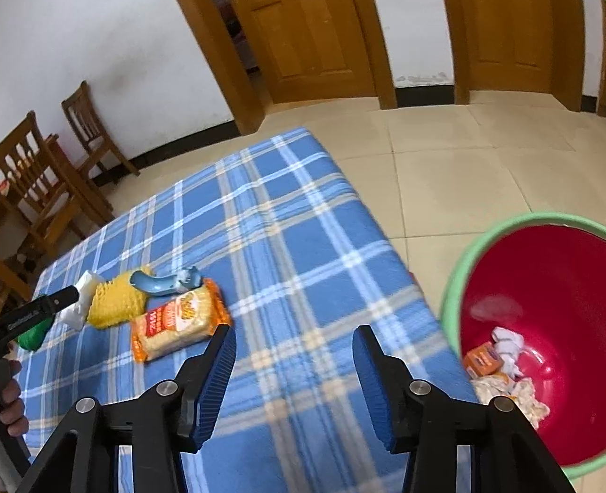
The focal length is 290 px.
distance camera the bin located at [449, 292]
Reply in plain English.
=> The bin located at [449, 292] sits about 0.203 m away.
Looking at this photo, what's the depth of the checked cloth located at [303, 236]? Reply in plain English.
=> The checked cloth located at [303, 236] sits about 0.245 m away.
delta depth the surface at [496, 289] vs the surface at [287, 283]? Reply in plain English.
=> Something like 0.066 m.
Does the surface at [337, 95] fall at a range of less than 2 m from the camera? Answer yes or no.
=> yes
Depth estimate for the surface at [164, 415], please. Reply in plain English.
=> Maybe 0.060 m.
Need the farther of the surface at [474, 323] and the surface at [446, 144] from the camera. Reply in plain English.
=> My answer is the surface at [446, 144].
